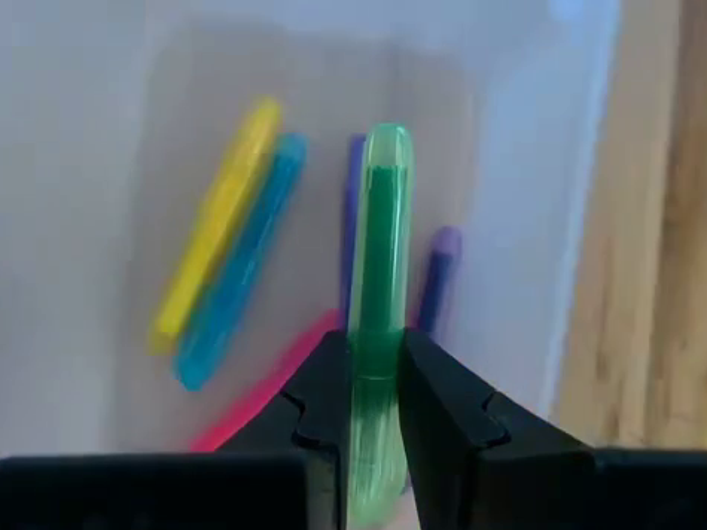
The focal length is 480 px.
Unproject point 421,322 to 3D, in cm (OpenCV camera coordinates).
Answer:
(2.3, 1.9, 16.6)

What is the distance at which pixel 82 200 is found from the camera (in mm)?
158

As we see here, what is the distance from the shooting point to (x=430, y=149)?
6.55 inches

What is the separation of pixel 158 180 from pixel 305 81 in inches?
2.37

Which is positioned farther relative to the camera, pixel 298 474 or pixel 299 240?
pixel 299 240

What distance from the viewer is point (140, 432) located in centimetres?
16.2

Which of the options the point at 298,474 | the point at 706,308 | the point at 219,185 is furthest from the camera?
the point at 706,308

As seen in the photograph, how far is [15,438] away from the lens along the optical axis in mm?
159

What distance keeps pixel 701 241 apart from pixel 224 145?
0.169 meters

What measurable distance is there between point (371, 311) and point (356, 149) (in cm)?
8.3

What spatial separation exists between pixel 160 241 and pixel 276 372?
60 millimetres

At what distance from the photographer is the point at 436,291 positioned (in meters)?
0.165

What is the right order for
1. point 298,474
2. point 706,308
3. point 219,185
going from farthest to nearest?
point 706,308
point 219,185
point 298,474

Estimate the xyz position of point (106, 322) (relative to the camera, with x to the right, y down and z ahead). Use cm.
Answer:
(-8.4, 1.9, 15.9)

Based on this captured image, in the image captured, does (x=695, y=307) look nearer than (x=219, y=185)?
No

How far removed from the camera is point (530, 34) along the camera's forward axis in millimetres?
169

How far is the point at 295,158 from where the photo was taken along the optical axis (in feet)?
0.522

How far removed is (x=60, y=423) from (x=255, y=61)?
5.51 inches

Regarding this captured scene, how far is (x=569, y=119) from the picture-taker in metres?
0.171

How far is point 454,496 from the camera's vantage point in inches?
2.58

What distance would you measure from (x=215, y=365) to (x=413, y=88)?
11.5 centimetres

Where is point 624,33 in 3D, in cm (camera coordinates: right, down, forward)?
(9.3, -8.0, 17.1)

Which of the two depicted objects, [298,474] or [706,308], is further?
[706,308]
